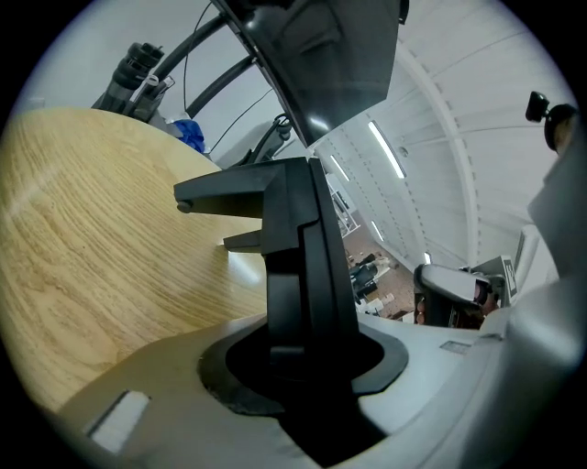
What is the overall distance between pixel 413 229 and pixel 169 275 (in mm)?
4418

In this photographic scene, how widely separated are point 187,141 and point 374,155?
3.558m

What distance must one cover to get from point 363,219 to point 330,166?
212.9 centimetres

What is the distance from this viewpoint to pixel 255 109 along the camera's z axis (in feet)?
3.514

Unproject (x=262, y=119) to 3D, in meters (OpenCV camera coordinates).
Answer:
(-0.362, -1.299, 1.263)

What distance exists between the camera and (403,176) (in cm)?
184.4

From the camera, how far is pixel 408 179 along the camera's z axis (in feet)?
7.317

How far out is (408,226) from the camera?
3.187m

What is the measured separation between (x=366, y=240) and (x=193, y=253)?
5.356 metres

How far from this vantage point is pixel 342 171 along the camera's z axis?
4.128 m

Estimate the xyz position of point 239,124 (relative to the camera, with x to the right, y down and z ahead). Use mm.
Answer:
(-560, -1129, 1125)

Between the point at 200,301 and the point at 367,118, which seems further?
the point at 367,118

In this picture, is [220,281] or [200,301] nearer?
[200,301]

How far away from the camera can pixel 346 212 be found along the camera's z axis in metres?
4.591

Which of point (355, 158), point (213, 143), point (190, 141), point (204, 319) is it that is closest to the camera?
point (204, 319)

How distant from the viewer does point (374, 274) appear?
92.67 inches

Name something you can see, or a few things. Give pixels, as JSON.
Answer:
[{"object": "tabletop", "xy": [101, 238]}]

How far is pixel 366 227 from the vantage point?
4.658m
